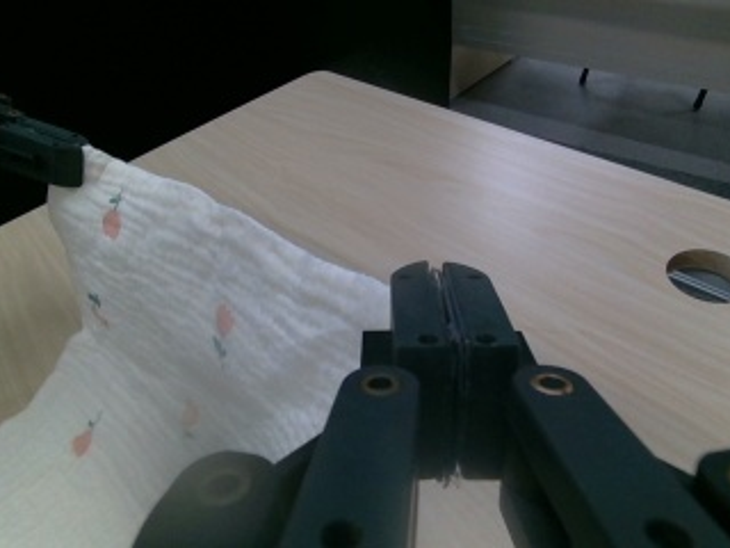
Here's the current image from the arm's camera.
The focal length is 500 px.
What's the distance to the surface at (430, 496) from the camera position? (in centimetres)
24.7cm.
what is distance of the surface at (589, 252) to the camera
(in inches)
13.5in.
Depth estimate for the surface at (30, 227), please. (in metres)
0.529m.
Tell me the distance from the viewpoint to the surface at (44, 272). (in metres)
0.464m.
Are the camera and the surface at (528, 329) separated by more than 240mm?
Yes.
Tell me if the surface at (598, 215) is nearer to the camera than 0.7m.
Yes.
